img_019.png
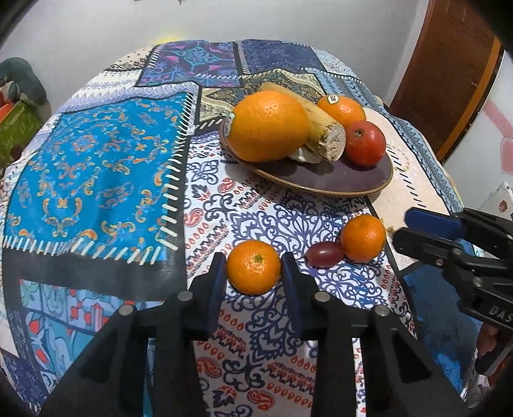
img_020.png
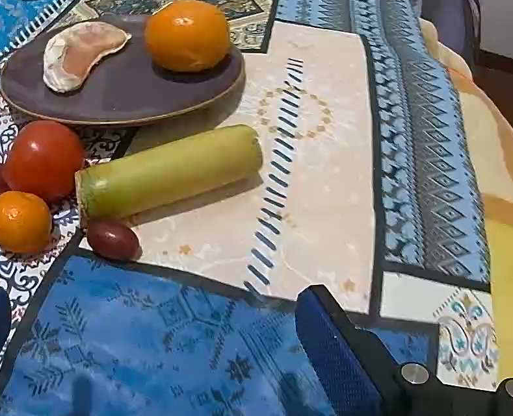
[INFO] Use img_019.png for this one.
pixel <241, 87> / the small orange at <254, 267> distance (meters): 0.315
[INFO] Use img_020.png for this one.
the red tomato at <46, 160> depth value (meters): 0.195
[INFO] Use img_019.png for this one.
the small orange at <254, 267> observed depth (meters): 0.109
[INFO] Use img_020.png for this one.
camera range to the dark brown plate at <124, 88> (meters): 0.283
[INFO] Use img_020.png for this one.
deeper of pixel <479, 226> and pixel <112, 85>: pixel <112, 85>
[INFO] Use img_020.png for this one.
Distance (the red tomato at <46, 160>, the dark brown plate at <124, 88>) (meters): 0.111
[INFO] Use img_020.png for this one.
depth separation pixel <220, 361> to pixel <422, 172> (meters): 0.089
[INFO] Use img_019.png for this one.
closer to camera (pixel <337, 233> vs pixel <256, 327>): pixel <256, 327>
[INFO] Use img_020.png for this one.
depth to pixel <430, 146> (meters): 0.283
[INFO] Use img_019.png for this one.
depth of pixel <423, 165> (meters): 0.239
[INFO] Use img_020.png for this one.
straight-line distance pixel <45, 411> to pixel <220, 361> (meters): 0.085
